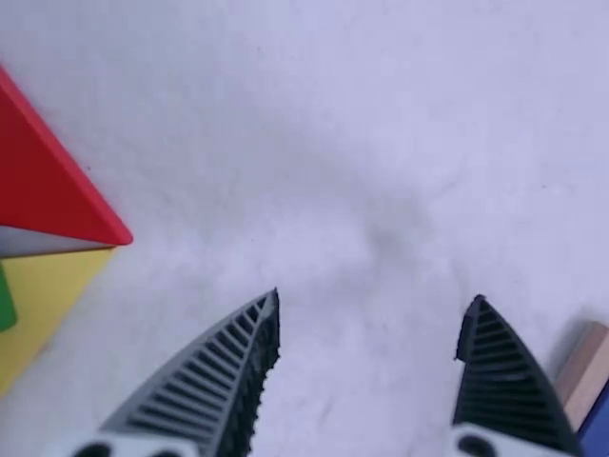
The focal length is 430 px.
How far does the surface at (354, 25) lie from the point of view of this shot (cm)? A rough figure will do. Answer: Somewhere near 13 cm.
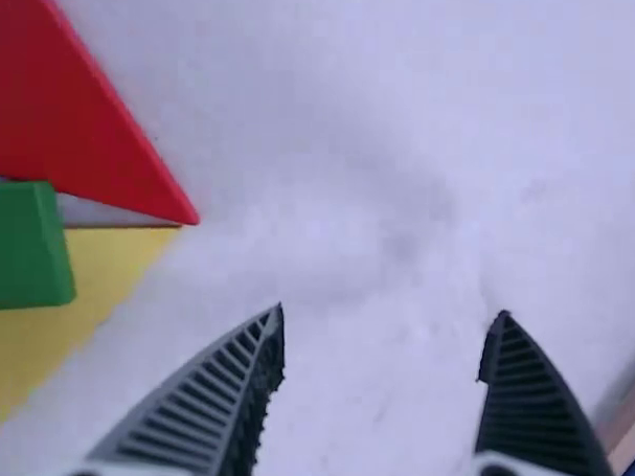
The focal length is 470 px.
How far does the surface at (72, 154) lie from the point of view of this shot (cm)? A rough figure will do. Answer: Somewhere near 13 cm.
